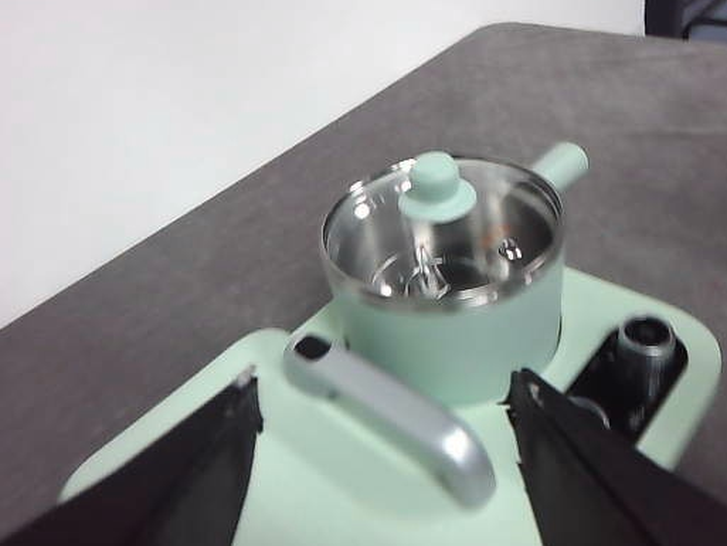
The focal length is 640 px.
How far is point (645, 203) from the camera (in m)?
0.632
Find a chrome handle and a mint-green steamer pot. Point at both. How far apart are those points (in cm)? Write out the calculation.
Chrome handle: at (390, 409), depth ≈ 32.9 cm
Mint-green steamer pot: at (444, 314), depth ≈ 35.6 cm
Difference in the image plane ≈ 5.4 cm
Depth difference = 35.6 - 32.9 = 2.7 cm
Distance = sqrt(difference in the image plane^2 + depth difference^2) = sqrt(5.4^2 + 2.7^2) = 6.0 cm
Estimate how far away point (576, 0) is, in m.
1.291
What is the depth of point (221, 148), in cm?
76.9
